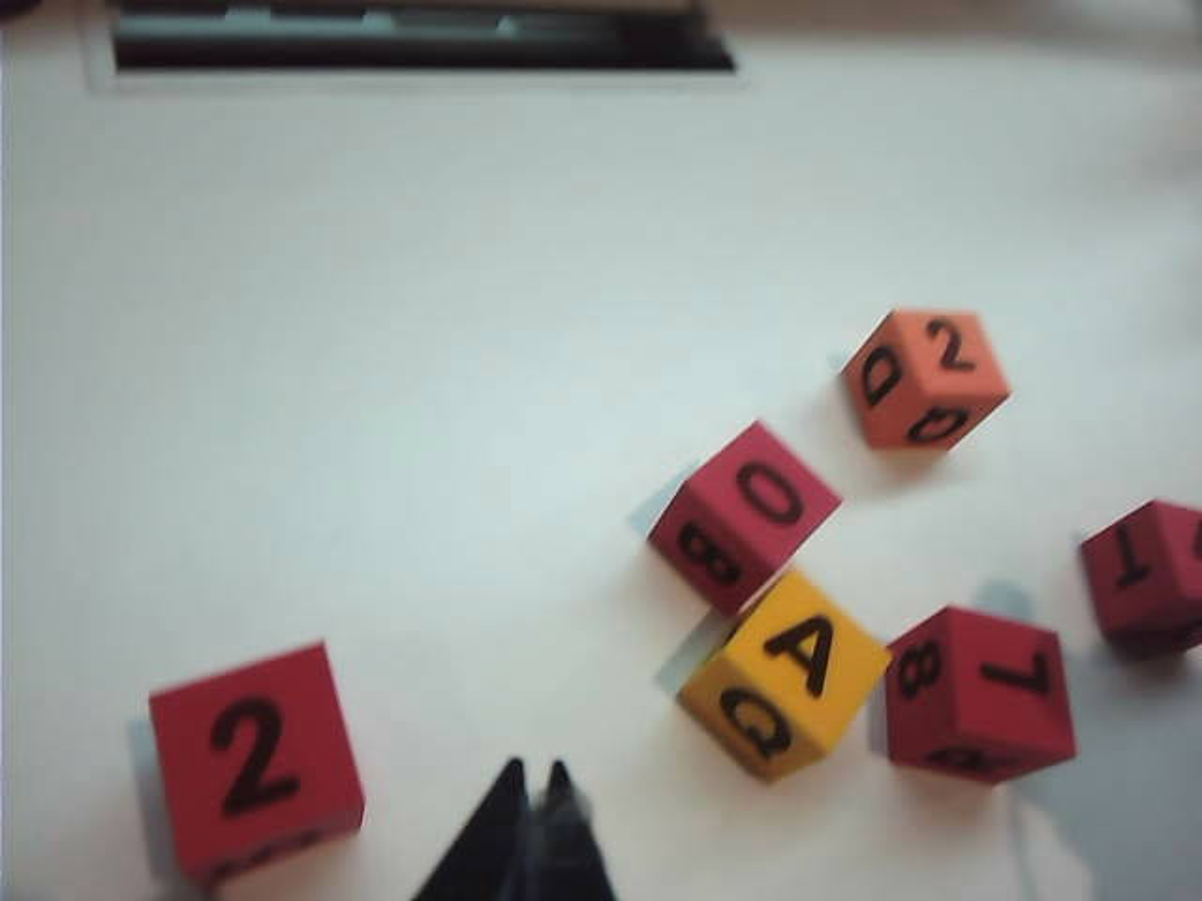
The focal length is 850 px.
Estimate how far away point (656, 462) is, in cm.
40.3
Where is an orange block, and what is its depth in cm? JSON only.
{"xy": [924, 380], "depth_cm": 40.7}
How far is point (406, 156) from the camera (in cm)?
45.9
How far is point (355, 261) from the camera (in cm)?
41.4
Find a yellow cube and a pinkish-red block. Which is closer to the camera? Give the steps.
Yellow cube: pixel (778, 693), depth ≈ 30.4 cm
Pinkish-red block: pixel (744, 511), depth ≈ 34.1 cm
Comparison: 30.4 < 34.1
Closer to the camera: yellow cube
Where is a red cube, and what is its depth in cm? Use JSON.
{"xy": [260, 779], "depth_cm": 24.6}
